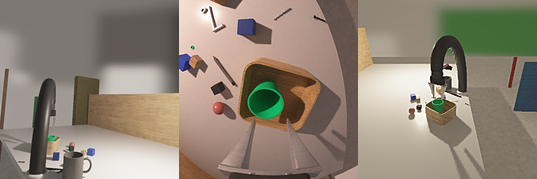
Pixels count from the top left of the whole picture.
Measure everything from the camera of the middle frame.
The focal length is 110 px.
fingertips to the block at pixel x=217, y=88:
0.171 meters
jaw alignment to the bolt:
right: 0.111 meters, then up: 0.188 meters
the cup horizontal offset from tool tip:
left: 0.013 meters
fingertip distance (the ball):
0.175 meters
